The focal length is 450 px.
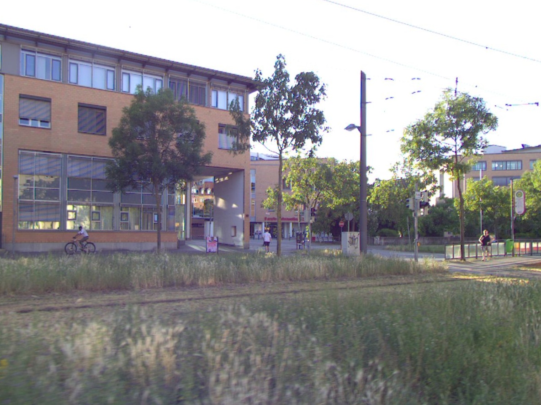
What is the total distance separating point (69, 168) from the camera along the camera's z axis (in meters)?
30.0

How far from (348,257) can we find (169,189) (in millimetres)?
14967

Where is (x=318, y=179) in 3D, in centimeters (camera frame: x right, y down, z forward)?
(333, -151, 3249)

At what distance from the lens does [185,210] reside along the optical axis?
47372 mm

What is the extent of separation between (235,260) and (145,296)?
4.98 meters

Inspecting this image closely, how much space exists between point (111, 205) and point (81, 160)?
3672mm

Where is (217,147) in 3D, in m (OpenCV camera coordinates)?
(-4.44, -4.33, 37.07)

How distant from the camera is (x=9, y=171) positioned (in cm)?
2772

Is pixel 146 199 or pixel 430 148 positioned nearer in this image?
pixel 430 148

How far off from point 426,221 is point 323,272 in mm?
50294

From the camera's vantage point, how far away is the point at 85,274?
1099 cm

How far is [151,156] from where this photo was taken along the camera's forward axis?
2444 centimetres

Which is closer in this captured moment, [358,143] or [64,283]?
[64,283]

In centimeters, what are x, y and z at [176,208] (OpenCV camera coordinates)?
(-855, 54, 4016)

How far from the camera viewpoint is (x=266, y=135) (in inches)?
709

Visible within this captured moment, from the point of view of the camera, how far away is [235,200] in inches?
1543

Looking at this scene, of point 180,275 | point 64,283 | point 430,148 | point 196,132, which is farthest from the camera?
point 196,132

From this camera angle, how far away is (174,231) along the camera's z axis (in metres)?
34.5

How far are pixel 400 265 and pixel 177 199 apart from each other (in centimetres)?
2622

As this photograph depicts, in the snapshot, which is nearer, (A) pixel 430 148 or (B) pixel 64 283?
(B) pixel 64 283

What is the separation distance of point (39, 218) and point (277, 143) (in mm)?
19501

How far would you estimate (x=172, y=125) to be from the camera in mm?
25646

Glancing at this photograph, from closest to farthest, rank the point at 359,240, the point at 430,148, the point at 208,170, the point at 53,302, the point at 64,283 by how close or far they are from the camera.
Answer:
the point at 53,302 < the point at 64,283 < the point at 359,240 < the point at 430,148 < the point at 208,170
